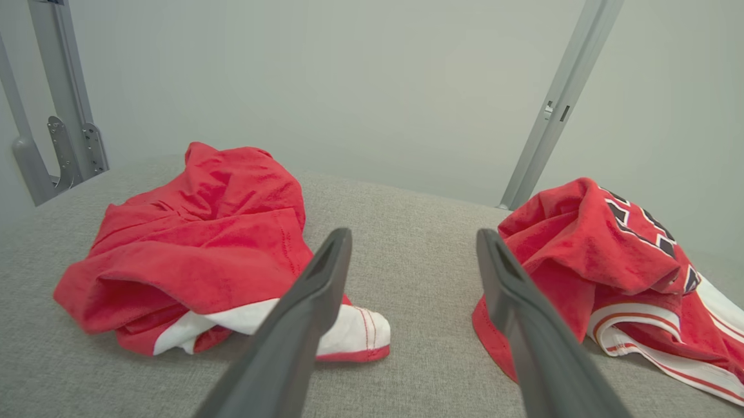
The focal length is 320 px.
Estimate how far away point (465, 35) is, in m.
0.60
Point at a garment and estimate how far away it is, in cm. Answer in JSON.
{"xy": [605, 263], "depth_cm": 18.8}
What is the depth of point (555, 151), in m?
0.73
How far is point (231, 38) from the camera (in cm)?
59.6
